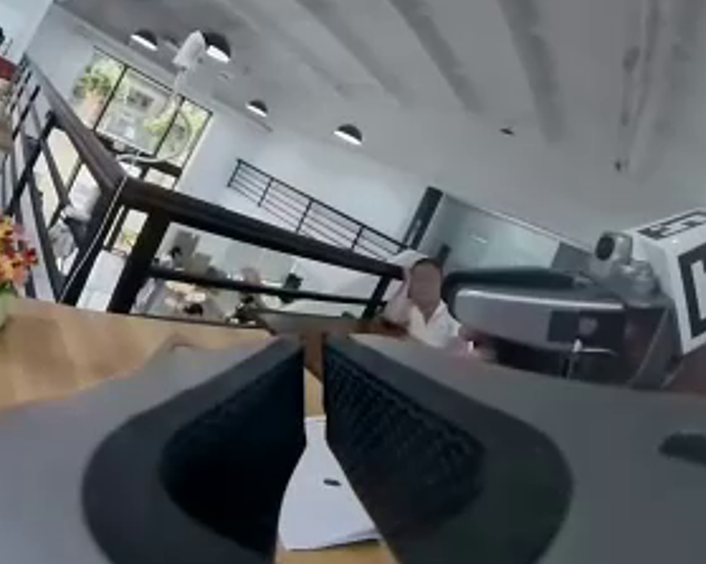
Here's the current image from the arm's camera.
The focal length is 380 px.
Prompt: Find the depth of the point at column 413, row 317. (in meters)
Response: about 2.150 meters

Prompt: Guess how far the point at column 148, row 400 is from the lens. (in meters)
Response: about 0.075 meters

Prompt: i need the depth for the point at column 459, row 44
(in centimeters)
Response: about 380.6 centimeters

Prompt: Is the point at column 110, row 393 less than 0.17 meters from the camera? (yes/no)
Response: yes

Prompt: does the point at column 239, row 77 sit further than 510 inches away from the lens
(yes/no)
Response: no

